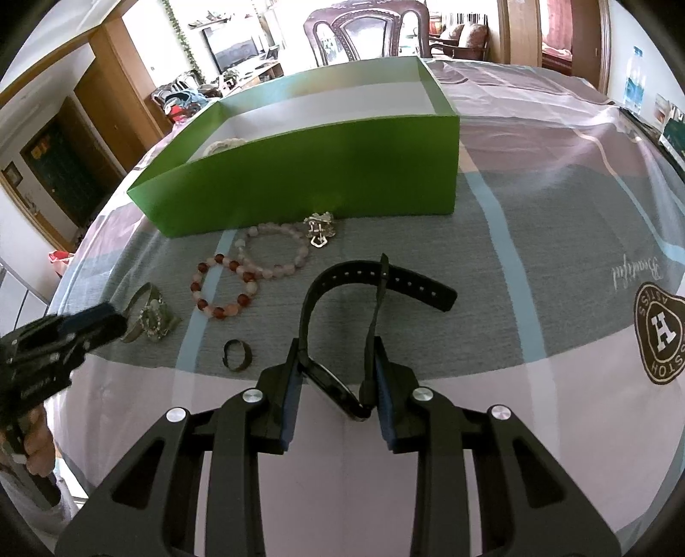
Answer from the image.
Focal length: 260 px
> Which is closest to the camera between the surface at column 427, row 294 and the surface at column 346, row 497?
Between the surface at column 427, row 294 and the surface at column 346, row 497, the lens is nearest to the surface at column 346, row 497.
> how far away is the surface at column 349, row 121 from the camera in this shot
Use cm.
From where the picture was taken, the surface at column 349, row 121 is about 11.9 cm away.
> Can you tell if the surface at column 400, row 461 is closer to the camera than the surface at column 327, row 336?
Yes
